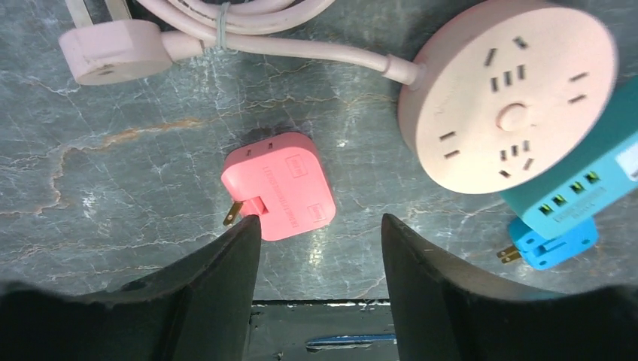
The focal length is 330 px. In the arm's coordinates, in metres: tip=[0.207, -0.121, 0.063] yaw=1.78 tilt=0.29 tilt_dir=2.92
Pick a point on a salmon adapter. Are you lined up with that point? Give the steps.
Salmon adapter: pixel (273, 177)
Going straight down, the gripper lands at: (310, 171)
Error right in the image ≈ -0.021 m
Error up in the image ≈ -0.002 m
Image right, in the arm's axes = (cos(yaw), sin(yaw)) = (cos(1.78), sin(1.78)) = (-0.208, 0.978)
Image up, in the arm's axes = (-sin(yaw), cos(yaw)) = (-0.978, -0.208)
Move = error right × image right + error up × image up = -0.021 × (-0.208, 0.978) + (-0.002) × (-0.978, -0.208) = (0.006, -0.020) m
Target = tip + move = (0.207, -0.121) + (0.006, -0.020) = (0.213, -0.141) m
Distance to move = √(0.006² + (-0.020)²) = 0.021 m
Lined up (within 0.02 m)? 0.021 ≥ 0.02, so no
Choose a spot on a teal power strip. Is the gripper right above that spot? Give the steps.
Teal power strip: pixel (554, 201)
Going straight down, the gripper lands at: (310, 171)
Error right in the image ≈ 0.156 m
Error up in the image ≈ -0.029 m
Image right, in the arm's axes = (cos(yaw), sin(yaw)) = (cos(1.78), sin(1.78)) = (-0.208, 0.978)
Image up, in the arm's axes = (-sin(yaw), cos(yaw)) = (-0.978, -0.208)
Move = error right × image right + error up × image up = 0.156 × (-0.208, 0.978) + (-0.029) × (-0.978, -0.208) = (-0.004, 0.159) m
Target = tip + move = (0.207, -0.121) + (-0.004, 0.159) = (0.203, 0.038) m
Distance to move = √((-0.004)² + 0.159²) = 0.159 m
Lined up (within 0.02 m)? 0.159 ≥ 0.02, so no
